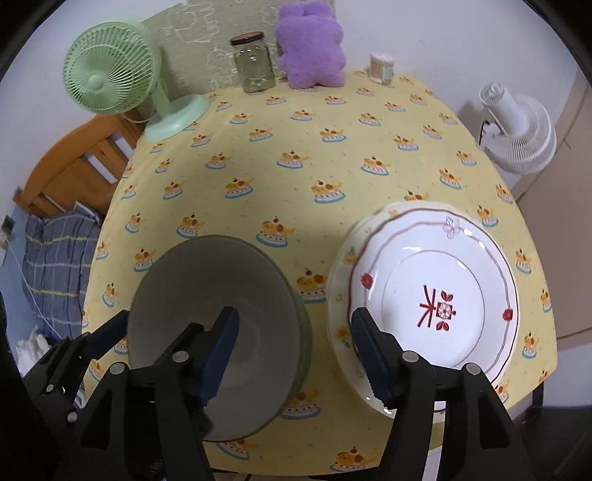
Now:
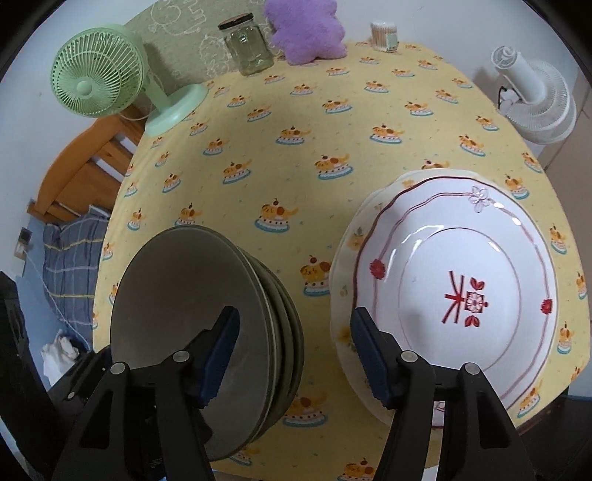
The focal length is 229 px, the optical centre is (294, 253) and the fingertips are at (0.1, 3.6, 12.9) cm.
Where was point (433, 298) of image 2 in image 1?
[410, 306]
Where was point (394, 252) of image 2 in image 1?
[379, 268]
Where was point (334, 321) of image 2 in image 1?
[331, 322]
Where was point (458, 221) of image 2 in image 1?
[432, 245]
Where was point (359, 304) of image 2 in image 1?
[356, 307]
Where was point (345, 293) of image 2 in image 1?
[340, 299]
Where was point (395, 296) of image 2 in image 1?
[379, 304]
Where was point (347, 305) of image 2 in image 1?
[342, 309]
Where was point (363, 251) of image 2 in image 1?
[356, 266]
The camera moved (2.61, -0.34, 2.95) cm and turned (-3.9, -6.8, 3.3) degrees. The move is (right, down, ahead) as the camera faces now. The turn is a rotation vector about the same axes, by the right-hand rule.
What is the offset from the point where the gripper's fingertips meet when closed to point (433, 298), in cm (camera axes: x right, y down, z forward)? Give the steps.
Same point in image 1: (410, 306)
Lens distortion: too large to triangulate
Estimated depth: about 14.0 cm
Right of the camera: about 10.0 cm
Down from the camera: about 3.2 cm
Offset = (right, down, depth) - fingertips = (10.0, 3.2, 14.0) - (0.1, 3.6, 12.9) = (9.9, -0.4, 1.1) cm
Between the fingers? no
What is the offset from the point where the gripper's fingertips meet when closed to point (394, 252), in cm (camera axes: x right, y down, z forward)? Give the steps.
Same point in image 1: (379, 268)
Lens distortion: too large to triangulate
Estimated depth: about 14.2 cm
Right of the camera: about 6.7 cm
Down from the camera: about 0.0 cm
Offset = (right, down, depth) - fingertips = (6.7, 0.0, 14.2) - (0.1, 3.6, 12.9) = (6.6, -3.6, 1.3) cm
Between the fingers? no
